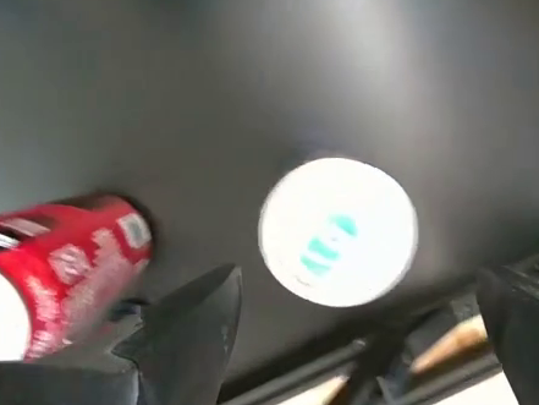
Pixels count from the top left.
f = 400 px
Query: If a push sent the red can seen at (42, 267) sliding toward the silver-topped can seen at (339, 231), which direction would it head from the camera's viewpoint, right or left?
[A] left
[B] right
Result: B
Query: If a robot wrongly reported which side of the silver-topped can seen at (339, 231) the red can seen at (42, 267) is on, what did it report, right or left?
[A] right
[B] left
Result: A
